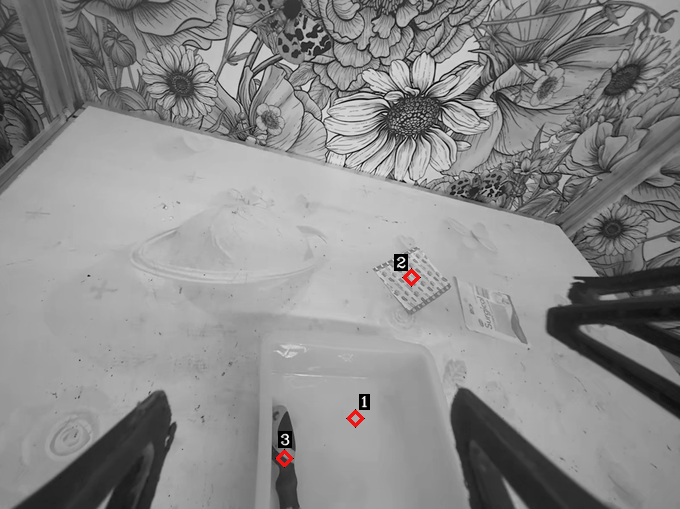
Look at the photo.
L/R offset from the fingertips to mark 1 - right by 4.8 centimeters
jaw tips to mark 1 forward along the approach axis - 13.3 centimeters
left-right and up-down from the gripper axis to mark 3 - left by 2.2 centimeters; down by 17.6 centimeters
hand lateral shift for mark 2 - right by 16.7 centimeters
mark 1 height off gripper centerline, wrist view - down by 20.3 centimeters
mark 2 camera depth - 46.9 centimeters
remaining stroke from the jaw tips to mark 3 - 8.2 centimeters
